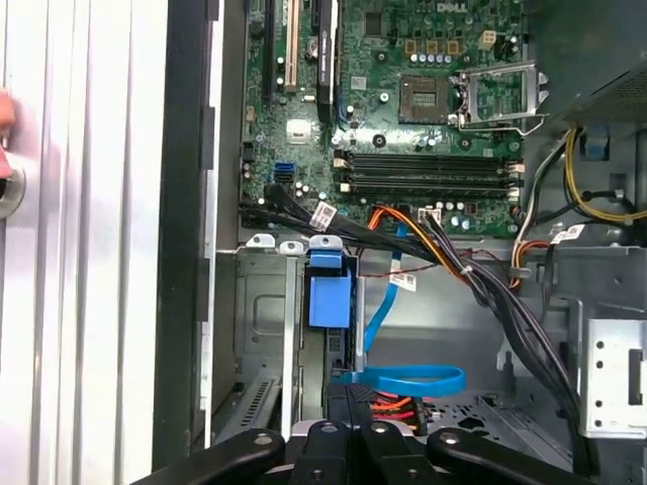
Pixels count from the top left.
> Can you tell me whether point (587, 252) or the disk at pixel (329, 293) is closer to the camera?
disk at pixel (329, 293)
> Where along the depth axis is point (136, 274), counting from the camera (metres)? Digits only.
0.372
> Is the gap between the camera and point (146, 276) smaller than 0.9 metres?
Yes.
> What depth does the camera see point (364, 376) at (metres)? Digits only.
0.205
> How far away does point (15, 207) sit from the point where this was shot (metres)? Digits only.
0.373
> How far is point (588, 103) from where the picture was taken (metres)? Digits only.
0.284
> Estimate, in the real 3D scene, the distance from point (15, 207) to point (364, 376). (Unit: metres) Digits only.
0.367
